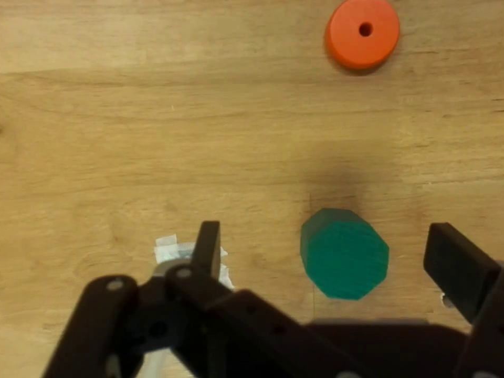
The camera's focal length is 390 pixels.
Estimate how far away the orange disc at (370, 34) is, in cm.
19.8
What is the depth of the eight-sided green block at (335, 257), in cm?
17.8
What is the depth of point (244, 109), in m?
0.218
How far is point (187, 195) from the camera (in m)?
0.225
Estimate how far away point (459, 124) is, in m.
0.213
